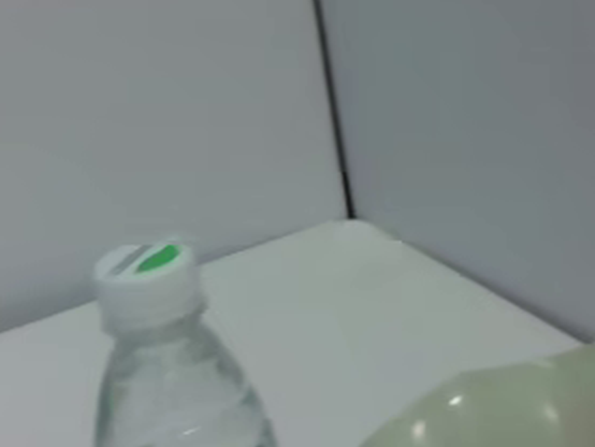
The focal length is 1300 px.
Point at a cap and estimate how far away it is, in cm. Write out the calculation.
Position in the image: (147, 282)
Edge pixels: (97, 295), (198, 274)
Size in the image = sqrt((198 - 97)^2 + (295 - 274)^2) = 103 px
Physical size: about 3.1 cm
Distance = focal length * physical size / size in the image = 1300 * 3.1 / 103 = 39.1 cm
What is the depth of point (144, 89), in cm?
80.9
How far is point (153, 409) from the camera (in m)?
0.397
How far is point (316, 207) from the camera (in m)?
0.872
